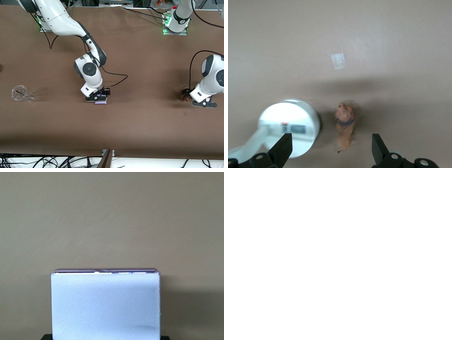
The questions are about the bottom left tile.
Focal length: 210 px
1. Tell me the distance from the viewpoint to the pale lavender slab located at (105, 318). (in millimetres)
134mm or so.
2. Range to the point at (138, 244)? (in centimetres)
Maybe 19.0cm.
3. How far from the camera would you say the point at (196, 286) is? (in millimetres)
About 182mm from the camera.
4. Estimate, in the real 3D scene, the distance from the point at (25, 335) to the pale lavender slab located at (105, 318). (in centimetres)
My estimate is 10.5cm.
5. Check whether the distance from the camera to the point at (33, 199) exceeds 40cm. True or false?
False
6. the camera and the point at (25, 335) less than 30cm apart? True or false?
True
